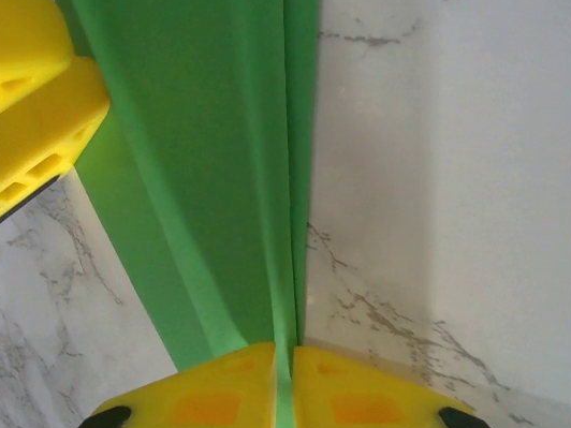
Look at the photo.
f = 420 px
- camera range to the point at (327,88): 3 in
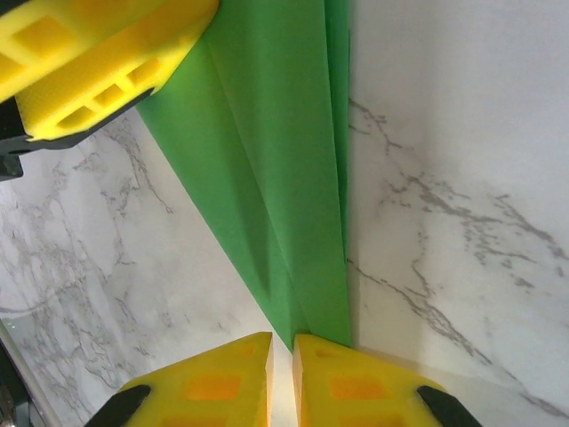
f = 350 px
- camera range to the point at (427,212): 3 in
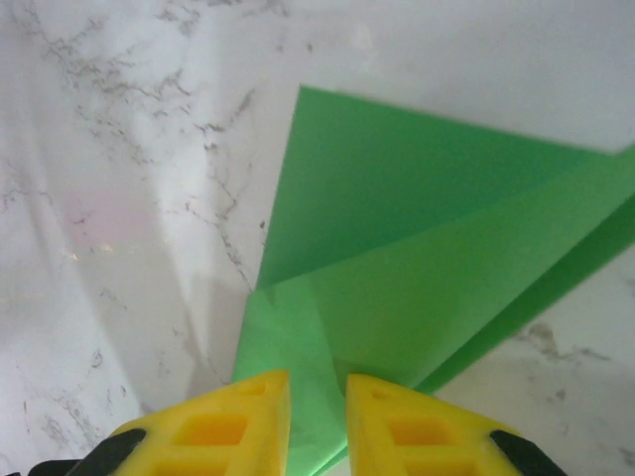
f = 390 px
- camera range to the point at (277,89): 5 in
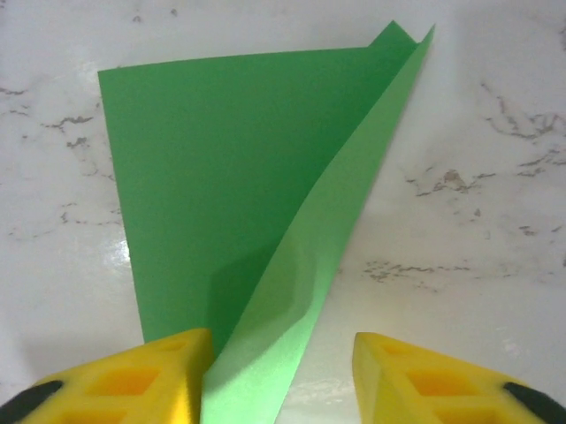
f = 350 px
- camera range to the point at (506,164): 4 in
